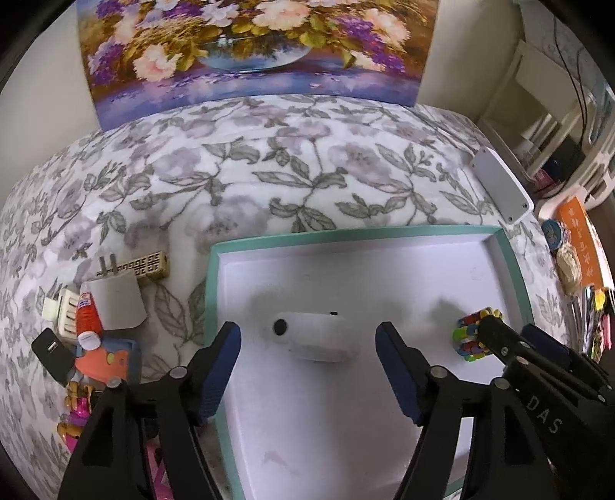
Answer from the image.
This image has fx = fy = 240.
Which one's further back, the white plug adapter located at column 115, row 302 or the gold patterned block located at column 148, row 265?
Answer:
the gold patterned block
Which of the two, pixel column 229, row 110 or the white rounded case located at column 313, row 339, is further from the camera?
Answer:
pixel column 229, row 110
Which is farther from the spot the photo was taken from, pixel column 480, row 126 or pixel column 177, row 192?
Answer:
pixel column 480, row 126
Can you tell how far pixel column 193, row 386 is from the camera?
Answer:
approximately 6.9 cm
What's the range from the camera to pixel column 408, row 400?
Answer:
approximately 6.9 cm
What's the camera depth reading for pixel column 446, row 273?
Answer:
approximately 19.8 cm
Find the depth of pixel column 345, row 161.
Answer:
approximately 24.6 cm
